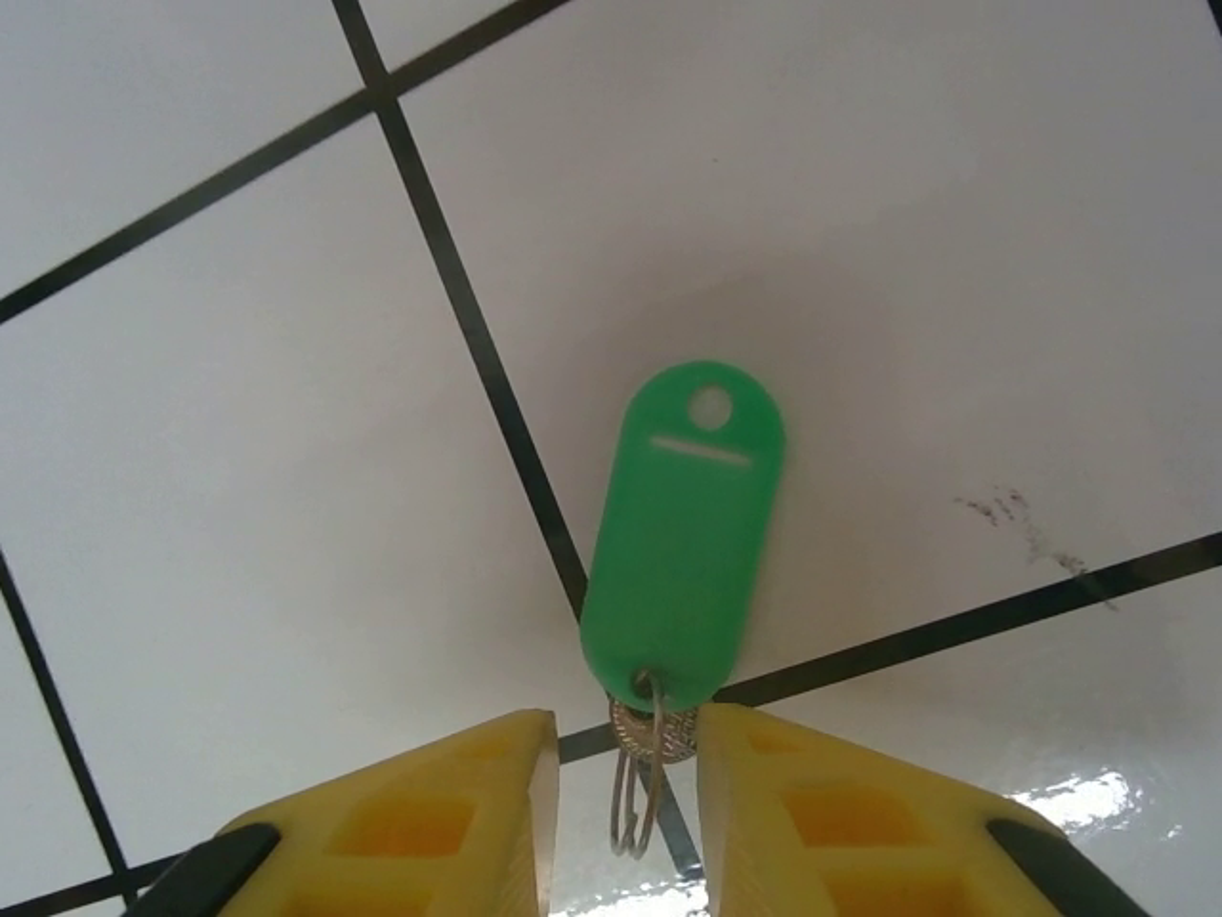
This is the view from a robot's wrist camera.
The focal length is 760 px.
<question>The green tag less wide than 1 cm? Return JSON.</question>
<answer>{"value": false}</answer>
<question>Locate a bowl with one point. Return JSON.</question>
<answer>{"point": null}</answer>
